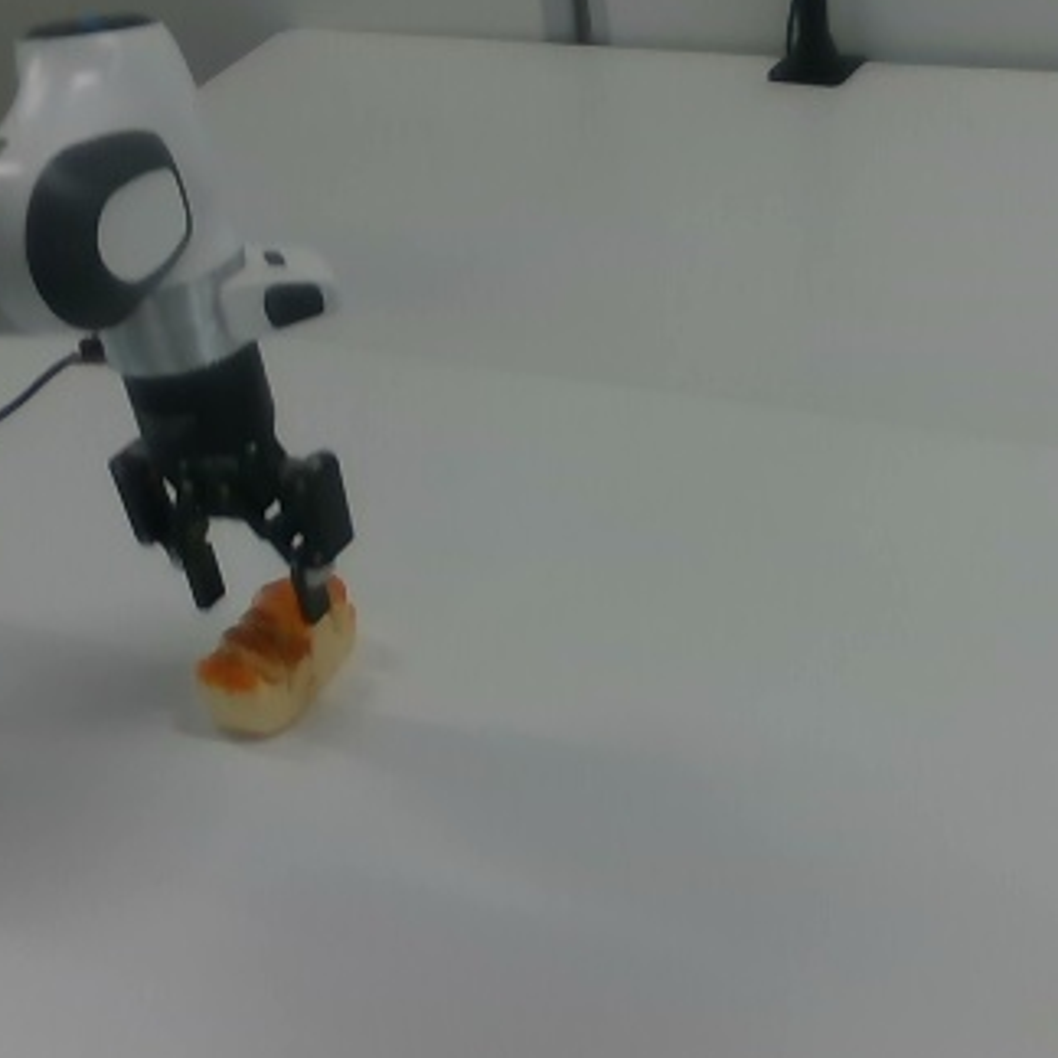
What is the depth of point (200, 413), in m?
1.049
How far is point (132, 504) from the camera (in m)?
1.136
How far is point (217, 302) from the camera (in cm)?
102.5
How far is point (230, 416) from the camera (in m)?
1.055
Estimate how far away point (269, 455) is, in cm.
108.3
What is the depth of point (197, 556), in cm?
114.8
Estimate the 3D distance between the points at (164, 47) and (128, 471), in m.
0.257
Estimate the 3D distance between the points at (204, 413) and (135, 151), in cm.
16.1
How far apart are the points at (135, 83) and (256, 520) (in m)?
0.253
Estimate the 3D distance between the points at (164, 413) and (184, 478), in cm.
5.8
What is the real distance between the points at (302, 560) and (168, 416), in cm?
11.2
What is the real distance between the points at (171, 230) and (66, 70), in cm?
9.0
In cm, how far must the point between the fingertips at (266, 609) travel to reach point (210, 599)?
3.6
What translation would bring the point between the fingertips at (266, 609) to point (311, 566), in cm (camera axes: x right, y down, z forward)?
3.2, -2.7, -4.7
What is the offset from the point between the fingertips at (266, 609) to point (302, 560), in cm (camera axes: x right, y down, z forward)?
2.7, -3.1, -5.3
